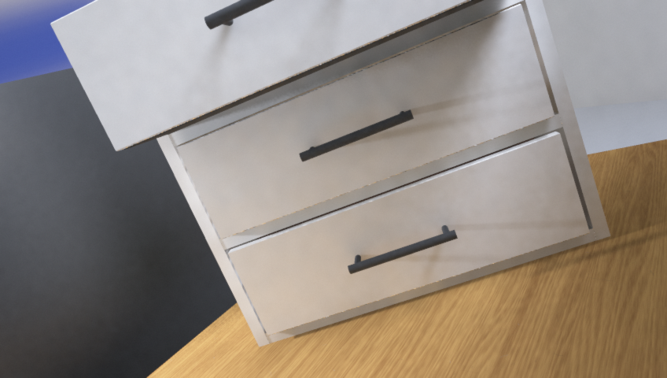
Depth check: which is nearer the camera, the surface at (68, 346) or the surface at (438, 353)? Use a full sentence. -> Depth-wise, of the surface at (68, 346) and the surface at (438, 353), the nearer is the surface at (438, 353).
In this image, is the surface at (125, 13) over 100 cm away from the camera? (yes/no) -> no
The surface at (438, 353) from the surface at (68, 346), distance (centimetres)? Use a full sentence. -> The surface at (68, 346) lies at a distance from the surface at (438, 353) of about 69.7 cm.
Judging from the image, how far is the surface at (476, 178) from the surface at (536, 194) (centimetres)? Use a full sentence. -> Taking depth into account, the surface at (476, 178) and the surface at (536, 194) are 7.4 cm apart.
Distance of the surface at (125, 13) relative to the surface at (379, 200) (centimetres)? Use a full sentence. -> The Euclidean distance from the surface at (379, 200) to the surface at (125, 13) measures 34.0 cm.
